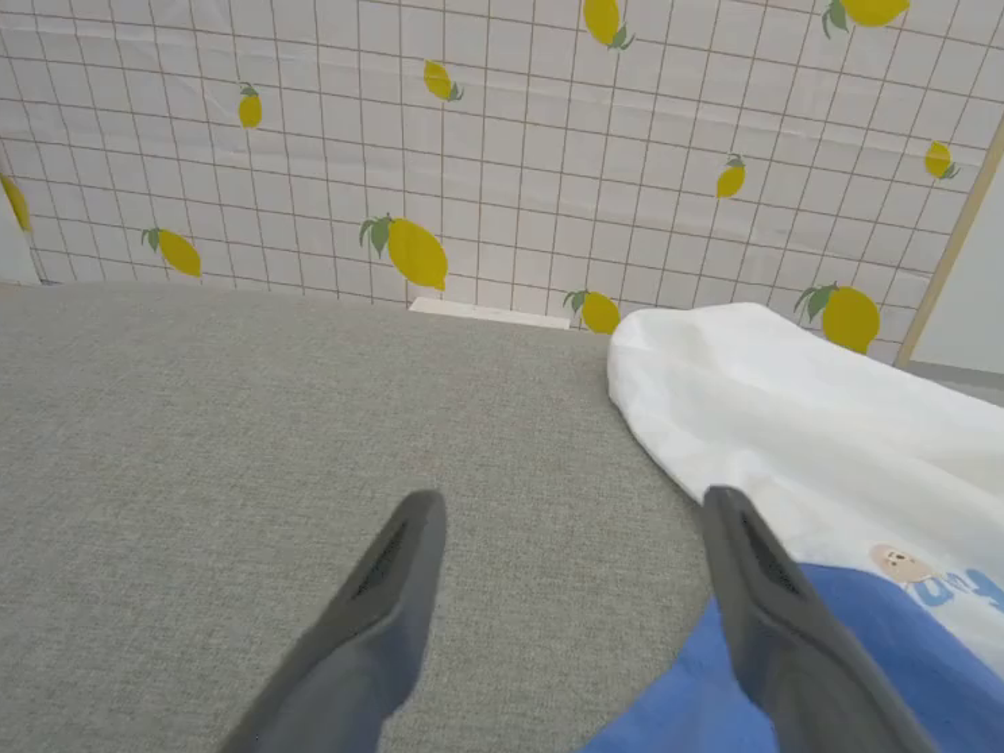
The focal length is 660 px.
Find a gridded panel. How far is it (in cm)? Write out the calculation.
Location: (501, 134)
Edge pixels: (14, 181), (988, 181)
Apparent size = 988 - 14 = 974 px
Actual size ≈ 123.9 cm
Depth = focal length × actual size / apparent size = 660 × 123.9 / 974 = 84.0 cm
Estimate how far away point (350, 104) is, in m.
0.774
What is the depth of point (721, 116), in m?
0.747
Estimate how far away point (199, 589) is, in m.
0.207
